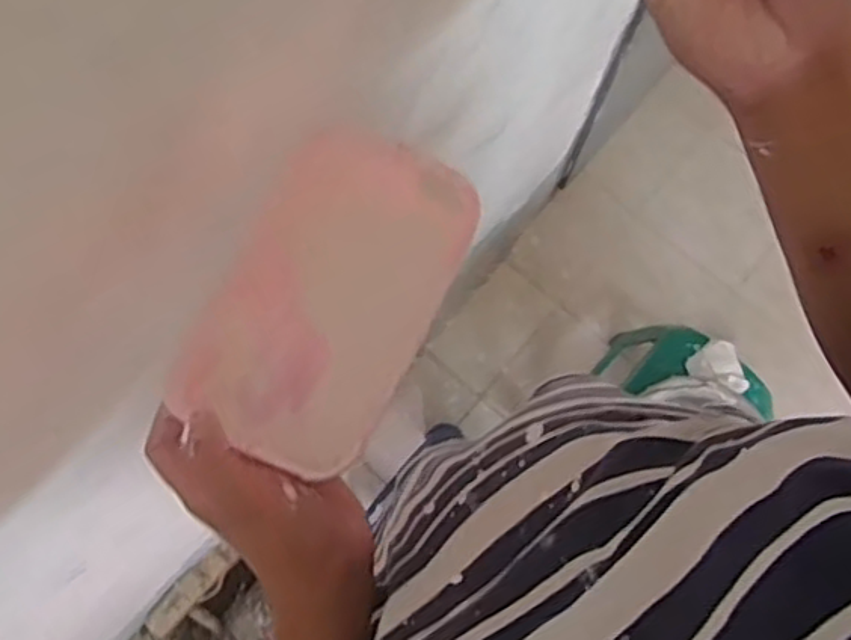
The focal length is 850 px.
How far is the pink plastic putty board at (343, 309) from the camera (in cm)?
50.2
